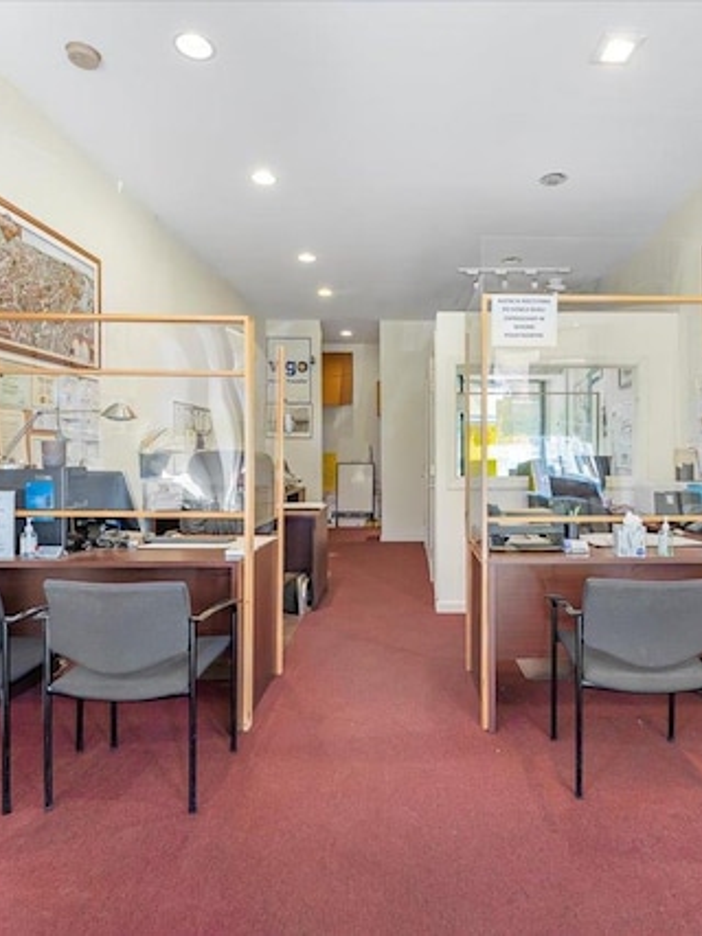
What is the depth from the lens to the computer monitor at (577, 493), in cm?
330.3
